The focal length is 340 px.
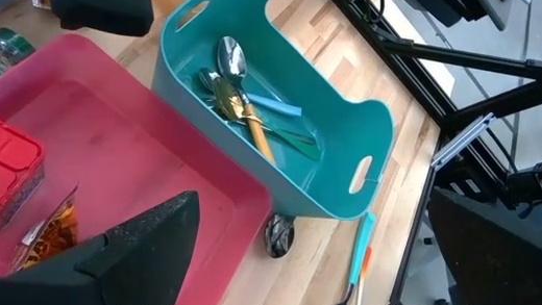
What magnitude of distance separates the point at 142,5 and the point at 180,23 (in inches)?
3.72

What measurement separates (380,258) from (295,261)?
161mm

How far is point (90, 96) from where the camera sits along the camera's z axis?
35.6 cm

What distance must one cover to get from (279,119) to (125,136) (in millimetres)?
204

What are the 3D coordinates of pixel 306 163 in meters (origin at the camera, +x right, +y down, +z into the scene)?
(0.052, 0.016, 0.484)

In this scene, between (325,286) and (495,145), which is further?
(495,145)

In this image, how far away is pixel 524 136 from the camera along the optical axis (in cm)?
306.4

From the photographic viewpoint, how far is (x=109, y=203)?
0.341 meters

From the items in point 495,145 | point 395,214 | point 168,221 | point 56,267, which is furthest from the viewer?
point 495,145

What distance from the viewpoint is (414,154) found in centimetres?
63.5

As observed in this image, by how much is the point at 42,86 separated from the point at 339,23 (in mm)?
486

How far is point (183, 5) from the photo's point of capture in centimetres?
30.2

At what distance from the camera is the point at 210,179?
1.299 ft

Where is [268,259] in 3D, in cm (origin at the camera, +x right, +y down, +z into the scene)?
(-0.3, 13.1, 41.6)

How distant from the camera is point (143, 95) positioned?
334 millimetres

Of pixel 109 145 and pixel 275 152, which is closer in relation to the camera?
pixel 109 145

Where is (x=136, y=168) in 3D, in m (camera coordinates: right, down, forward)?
(-0.142, 0.016, 0.363)

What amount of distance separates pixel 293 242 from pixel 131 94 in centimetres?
26.2

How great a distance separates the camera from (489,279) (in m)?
0.079

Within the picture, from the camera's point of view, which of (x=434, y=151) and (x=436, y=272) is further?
(x=436, y=272)

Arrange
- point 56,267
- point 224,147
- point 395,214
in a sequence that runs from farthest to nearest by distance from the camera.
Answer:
1. point 395,214
2. point 224,147
3. point 56,267

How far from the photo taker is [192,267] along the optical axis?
36.8cm

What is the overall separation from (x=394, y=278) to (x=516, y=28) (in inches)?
165.85
